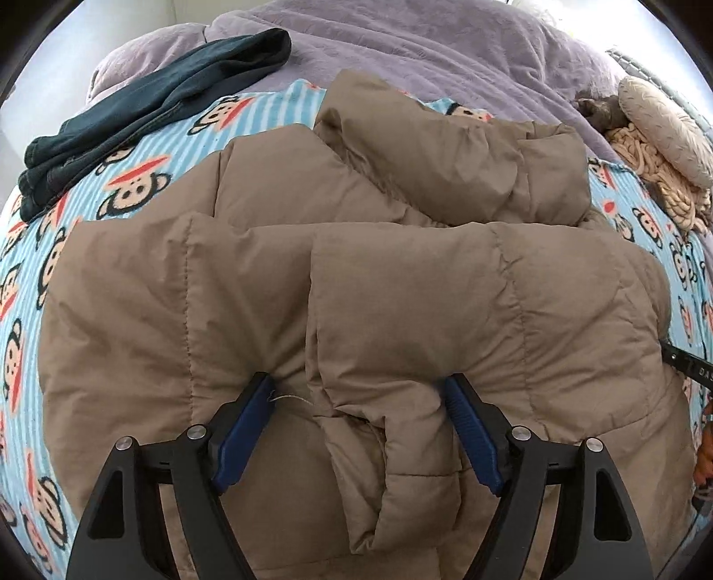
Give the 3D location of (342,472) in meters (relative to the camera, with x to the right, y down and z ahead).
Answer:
(-0.006, 0.060, 0.086)

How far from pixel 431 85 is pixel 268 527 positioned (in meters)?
0.48

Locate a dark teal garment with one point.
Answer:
[152,107]

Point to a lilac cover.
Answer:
[446, 49]

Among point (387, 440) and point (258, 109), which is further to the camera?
point (258, 109)

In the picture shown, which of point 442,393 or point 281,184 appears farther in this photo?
point 281,184

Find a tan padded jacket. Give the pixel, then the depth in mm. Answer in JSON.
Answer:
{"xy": [379, 277], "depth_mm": 96}

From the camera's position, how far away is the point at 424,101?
26.6 centimetres

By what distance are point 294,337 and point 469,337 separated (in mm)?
68

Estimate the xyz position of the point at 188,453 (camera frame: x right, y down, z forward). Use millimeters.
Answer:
(-47, 41, 57)

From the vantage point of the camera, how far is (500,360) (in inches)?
4.00

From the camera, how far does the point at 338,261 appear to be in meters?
0.10

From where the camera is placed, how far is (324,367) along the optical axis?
3.69 inches

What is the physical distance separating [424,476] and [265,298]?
0.09 meters

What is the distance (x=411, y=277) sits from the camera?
0.316 ft

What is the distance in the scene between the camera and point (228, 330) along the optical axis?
3.81 inches

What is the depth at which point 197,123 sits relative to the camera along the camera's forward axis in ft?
0.69

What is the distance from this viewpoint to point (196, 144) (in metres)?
0.19

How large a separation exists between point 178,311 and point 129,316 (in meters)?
0.02
